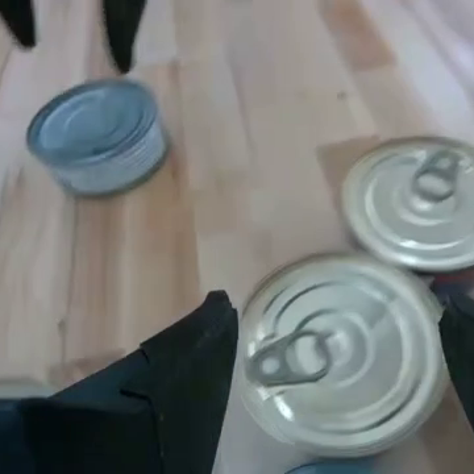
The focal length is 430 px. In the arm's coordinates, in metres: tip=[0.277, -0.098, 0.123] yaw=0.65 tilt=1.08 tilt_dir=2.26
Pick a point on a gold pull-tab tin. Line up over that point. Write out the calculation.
Gold pull-tab tin: pixel (340, 349)
Spot straight below the gripper: (339, 410)
Gap right in the picture: about 0.002 m
Gap up in the picture: about 0.025 m
Picture right, in the arm's axes = (cos(yaw), sin(yaw)) = (cos(0.65), sin(0.65)) = (0.796, 0.605)
Picture up, in the arm's axes = (-sin(yaw), cos(yaw)) = (-0.605, 0.796)
Move = gap right * picture right + gap up * picture up = 0.002 * (0.796, 0.605) + 0.025 * (-0.605, 0.796) = (-0.014, 0.021) m
Target = tip + move = (0.277, -0.098) + (-0.014, 0.021) = (0.263, -0.077) m
Length of the move = sqrt((-0.014)^2 + 0.021^2) = 0.025 m
Lined up before the move (within 0.02 m)? 0.025 >= 0.02, so no
